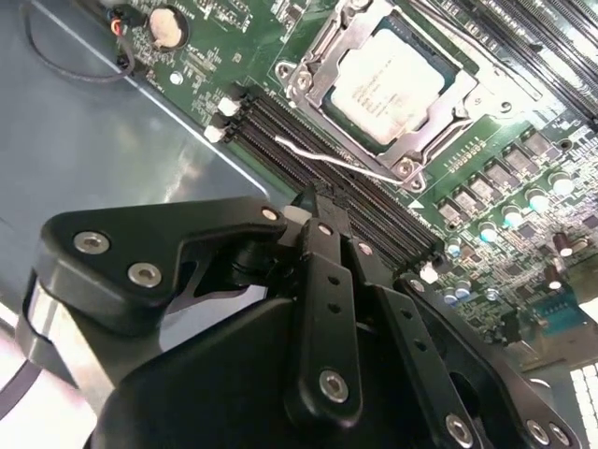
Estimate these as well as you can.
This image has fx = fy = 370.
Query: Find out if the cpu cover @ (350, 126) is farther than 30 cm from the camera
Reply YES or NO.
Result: NO
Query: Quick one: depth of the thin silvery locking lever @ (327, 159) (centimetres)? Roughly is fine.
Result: 21 cm
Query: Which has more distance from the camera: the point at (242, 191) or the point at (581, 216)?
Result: The point at (242, 191)
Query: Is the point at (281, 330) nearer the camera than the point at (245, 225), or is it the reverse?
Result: The point at (281, 330)
